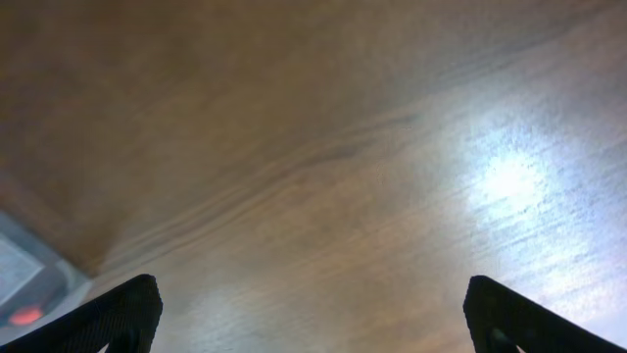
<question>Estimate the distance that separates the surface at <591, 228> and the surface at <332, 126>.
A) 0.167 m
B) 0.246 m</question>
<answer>B) 0.246 m</answer>
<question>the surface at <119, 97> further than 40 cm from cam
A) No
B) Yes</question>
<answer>A) No</answer>
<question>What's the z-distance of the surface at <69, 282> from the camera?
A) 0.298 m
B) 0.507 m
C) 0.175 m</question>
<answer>A) 0.298 m</answer>
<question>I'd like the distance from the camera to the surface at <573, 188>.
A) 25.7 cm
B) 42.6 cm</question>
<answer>A) 25.7 cm</answer>
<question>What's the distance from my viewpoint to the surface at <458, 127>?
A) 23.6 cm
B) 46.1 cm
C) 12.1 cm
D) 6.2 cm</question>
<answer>A) 23.6 cm</answer>
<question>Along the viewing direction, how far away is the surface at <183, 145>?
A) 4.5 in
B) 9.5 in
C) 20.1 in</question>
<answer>B) 9.5 in</answer>
